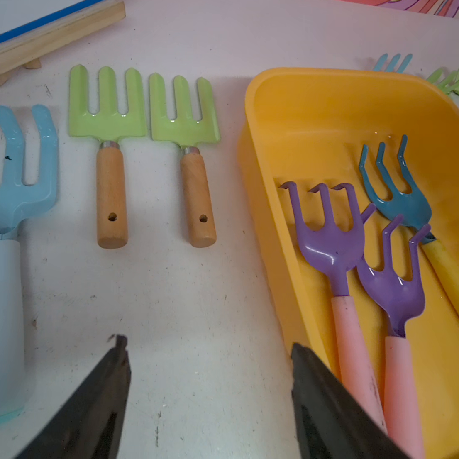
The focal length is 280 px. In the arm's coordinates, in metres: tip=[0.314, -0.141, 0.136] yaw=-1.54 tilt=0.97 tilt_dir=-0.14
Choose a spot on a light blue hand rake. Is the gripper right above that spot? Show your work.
Light blue hand rake: pixel (14, 202)
Going straight down, the gripper lands at: (167, 362)
Error right in the image ≈ -0.125 m
Error up in the image ≈ 0.103 m
Image right, in the arm's axes = (cos(yaw), sin(yaw)) = (cos(-1.54), sin(-1.54)) = (0.031, -1.000)
Image up, in the arm's axes = (-sin(yaw), cos(yaw)) = (1.000, 0.031)
Move = error right × image right + error up × image up = -0.125 × (0.031, -1.000) + 0.103 × (1.000, 0.031) = (0.099, 0.128) m
New position = tip + move = (0.314, -0.141) + (0.099, 0.128) = (0.413, -0.013) m
Length of the move = √(0.099² + 0.128²) = 0.162 m
Lined up (within 0.02 m)? 0.162 ≥ 0.02, so no
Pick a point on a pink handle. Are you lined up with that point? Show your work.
Pink handle: pixel (357, 377)
Going straight down, the gripper lands at: (167, 362)
Error right in the image ≈ 0.138 m
Error up in the image ≈ -0.009 m
Image right, in the arm's axes = (cos(yaw), sin(yaw)) = (cos(-1.54), sin(-1.54)) = (0.031, -1.000)
Image up, in the arm's axes = (-sin(yaw), cos(yaw)) = (1.000, 0.031)
Move = error right × image right + error up × image up = 0.138 × (0.031, -1.000) + (-0.009) × (1.000, 0.031) = (-0.005, -0.138) m
New position = tip + move = (0.314, -0.141) + (-0.005, -0.138) = (0.309, -0.279) m
Length of the move = √((-0.005)² + (-0.138)²) = 0.138 m
Lined up (within 0.02 m)? 0.138 ≥ 0.02, so no
